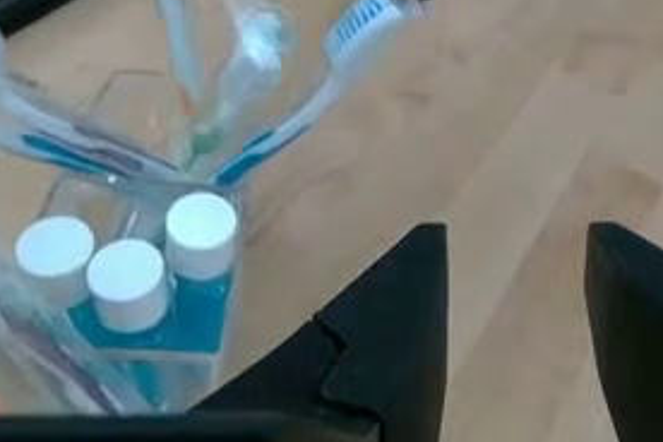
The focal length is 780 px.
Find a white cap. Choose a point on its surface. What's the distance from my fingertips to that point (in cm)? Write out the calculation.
Where the fingertips would meet: pixel (513, 249), depth: about 11.0 cm
White cap: pixel (202, 214), depth: about 25.3 cm
Forward = object depth - fingertip depth = 25.3 - 11.0 = 14.3 cm
Right of the fingertips: about -8.8 cm
Down from the fingertips: about 1.4 cm
Distance = sqrt(forward^2 + right^2 + down^2) = sqrt(14.3^2 + (-8.8)^2 + 1.4^2) = 16.8 cm
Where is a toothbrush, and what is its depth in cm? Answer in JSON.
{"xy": [373, 18], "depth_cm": 23.3}
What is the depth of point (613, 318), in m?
0.093
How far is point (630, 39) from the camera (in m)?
0.531
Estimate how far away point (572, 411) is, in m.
0.335
